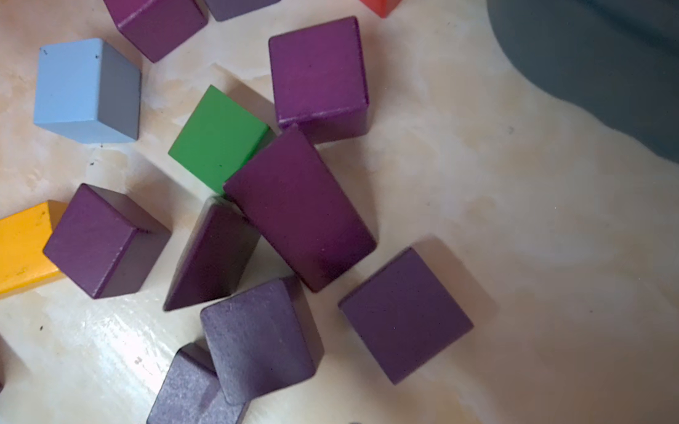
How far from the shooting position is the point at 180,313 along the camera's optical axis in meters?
0.16

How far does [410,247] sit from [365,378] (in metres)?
0.05

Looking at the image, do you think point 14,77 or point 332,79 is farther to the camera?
point 14,77

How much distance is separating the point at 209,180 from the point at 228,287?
0.124ft

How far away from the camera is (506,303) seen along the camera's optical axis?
0.15 meters

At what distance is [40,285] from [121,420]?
65 millimetres

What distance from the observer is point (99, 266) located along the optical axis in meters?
0.13

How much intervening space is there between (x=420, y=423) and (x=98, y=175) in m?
0.16

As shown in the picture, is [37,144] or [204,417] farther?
[37,144]

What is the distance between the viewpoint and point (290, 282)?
0.14 m

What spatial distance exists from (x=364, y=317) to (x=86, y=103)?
122mm

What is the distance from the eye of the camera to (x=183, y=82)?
6.58 inches

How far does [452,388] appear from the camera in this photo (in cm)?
15.2

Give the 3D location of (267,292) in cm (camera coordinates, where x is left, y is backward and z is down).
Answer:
(2.3, -12.9, 2.3)

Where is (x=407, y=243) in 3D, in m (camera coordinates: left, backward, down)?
(-0.022, -0.158, 0.010)

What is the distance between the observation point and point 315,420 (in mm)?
153

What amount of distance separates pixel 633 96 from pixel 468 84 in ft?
0.16

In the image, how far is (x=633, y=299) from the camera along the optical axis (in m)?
0.15

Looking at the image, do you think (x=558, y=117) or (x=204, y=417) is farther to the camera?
(x=558, y=117)

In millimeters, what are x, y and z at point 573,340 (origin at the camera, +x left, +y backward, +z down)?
(-71, -153, 38)

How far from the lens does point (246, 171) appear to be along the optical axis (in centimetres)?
12.2
